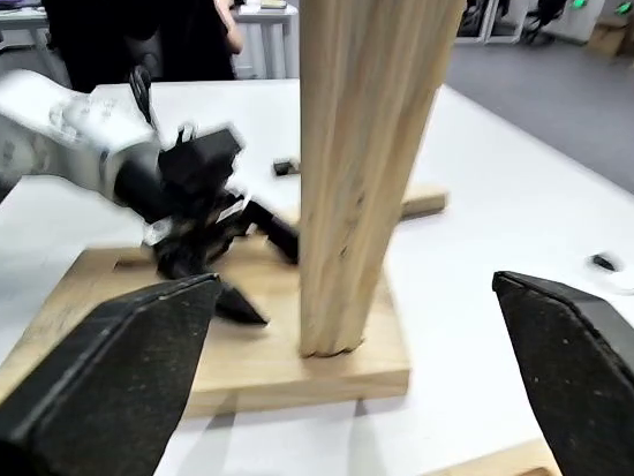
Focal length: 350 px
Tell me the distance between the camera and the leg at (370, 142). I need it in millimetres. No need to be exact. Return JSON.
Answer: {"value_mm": 124}
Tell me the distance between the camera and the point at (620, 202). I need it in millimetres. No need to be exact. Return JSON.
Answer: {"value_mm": 373}
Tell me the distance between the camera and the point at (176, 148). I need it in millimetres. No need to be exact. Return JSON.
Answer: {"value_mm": 232}
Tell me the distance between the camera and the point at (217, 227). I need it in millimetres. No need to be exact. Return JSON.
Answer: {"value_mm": 280}
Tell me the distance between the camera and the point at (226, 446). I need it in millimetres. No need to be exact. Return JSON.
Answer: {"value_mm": 195}
